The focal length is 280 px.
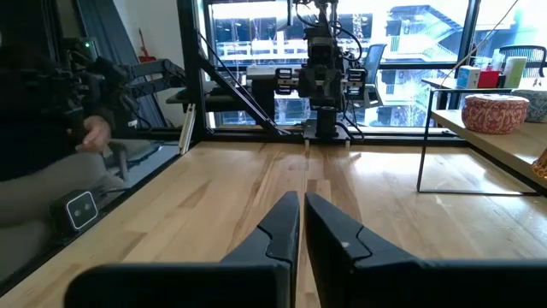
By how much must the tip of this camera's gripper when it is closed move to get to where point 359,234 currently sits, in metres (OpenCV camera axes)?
(0.010, 0.002, -0.040)

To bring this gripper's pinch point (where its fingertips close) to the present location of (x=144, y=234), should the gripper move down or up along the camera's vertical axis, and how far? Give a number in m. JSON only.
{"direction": "down", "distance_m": 0.097}

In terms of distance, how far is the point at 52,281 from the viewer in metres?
0.315

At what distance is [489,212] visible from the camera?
0.430 m

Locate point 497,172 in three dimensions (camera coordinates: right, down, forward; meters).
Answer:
(0.451, 0.038, 0.568)

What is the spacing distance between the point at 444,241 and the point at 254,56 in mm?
3468

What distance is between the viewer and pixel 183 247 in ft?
1.207

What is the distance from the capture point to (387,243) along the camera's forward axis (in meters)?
0.066

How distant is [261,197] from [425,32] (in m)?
3.681

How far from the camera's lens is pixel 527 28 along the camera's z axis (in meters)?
3.119

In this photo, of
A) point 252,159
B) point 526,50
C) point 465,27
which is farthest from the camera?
point 465,27

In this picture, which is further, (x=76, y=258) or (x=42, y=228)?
(x=42, y=228)

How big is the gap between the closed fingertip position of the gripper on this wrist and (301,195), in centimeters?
39.2

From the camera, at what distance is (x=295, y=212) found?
84 millimetres

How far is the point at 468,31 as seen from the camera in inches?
127.68

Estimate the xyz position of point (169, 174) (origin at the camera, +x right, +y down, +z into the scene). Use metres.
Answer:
(-0.234, 0.043, 0.592)

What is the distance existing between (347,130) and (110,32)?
299.4cm

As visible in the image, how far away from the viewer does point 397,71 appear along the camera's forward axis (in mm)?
3379

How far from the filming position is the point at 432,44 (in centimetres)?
334.1

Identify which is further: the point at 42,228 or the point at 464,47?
the point at 464,47

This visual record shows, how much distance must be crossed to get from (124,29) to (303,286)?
3.551 metres

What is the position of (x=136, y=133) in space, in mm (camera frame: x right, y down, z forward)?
(-434, -64, 839)

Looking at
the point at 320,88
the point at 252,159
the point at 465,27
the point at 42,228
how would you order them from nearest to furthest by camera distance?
the point at 42,228
the point at 320,88
the point at 252,159
the point at 465,27

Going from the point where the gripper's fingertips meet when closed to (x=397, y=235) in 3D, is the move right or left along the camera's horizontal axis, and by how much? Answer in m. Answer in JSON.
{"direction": "right", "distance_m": 0.154}

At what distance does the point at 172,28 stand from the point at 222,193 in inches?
136.63

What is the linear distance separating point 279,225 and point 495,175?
0.645 metres

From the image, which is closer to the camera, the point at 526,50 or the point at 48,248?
the point at 48,248
